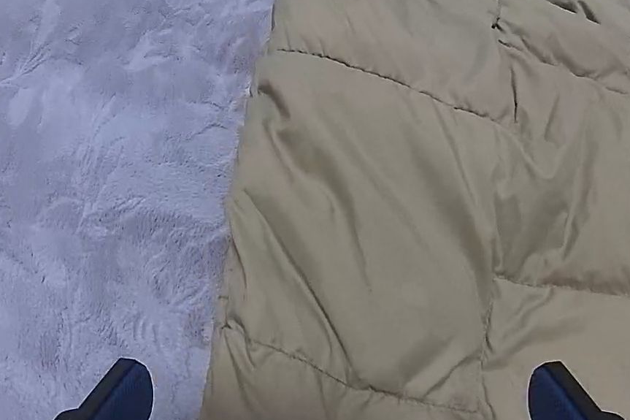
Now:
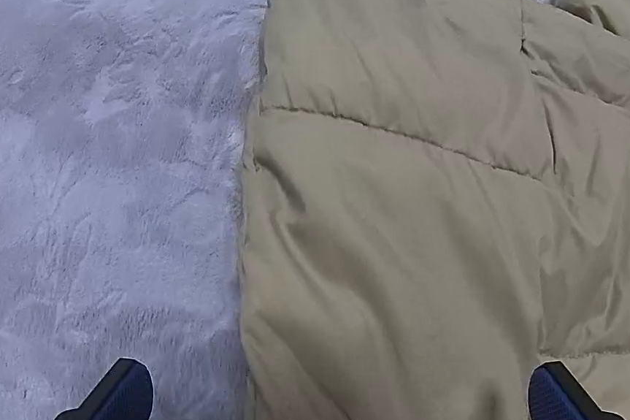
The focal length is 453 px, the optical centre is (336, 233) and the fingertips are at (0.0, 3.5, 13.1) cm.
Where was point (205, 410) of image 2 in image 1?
[196, 303]
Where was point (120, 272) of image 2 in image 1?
[141, 183]
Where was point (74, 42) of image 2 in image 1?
[124, 9]
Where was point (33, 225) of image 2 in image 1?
[75, 144]
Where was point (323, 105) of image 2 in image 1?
[314, 48]
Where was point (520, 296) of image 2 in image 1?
[474, 214]
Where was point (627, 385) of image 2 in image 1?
[586, 319]
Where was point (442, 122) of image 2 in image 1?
[412, 69]
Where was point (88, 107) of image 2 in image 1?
[131, 60]
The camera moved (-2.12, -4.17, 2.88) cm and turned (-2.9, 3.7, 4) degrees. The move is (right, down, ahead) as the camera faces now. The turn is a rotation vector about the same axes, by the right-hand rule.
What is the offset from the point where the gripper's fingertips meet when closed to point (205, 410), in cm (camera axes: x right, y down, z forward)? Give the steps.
In image 1: (196, 303)
Lens distortion: too large to triangulate
Depth by eye: about 15.4 cm
Right of the camera: about -4.9 cm
Down from the camera: about 6.6 cm
Offset = (right, down, depth) - fingertips = (-4.9, 6.6, 15.4) - (0.0, 3.5, 13.1) = (-4.9, 3.1, 2.3) cm
Between the fingers? no
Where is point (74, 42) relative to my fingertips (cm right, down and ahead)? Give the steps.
In image 1: (124, 9)
Lens distortion: too large to triangulate
Depth by eye: about 18.2 cm
Right of the camera: about -13.0 cm
Down from the camera: about -9.5 cm
Offset = (right, down, depth) - fingertips = (-13.0, -9.5, 18.2) - (0.0, 3.5, 13.1) = (-13.0, -13.0, 5.1) cm
Between the fingers? no
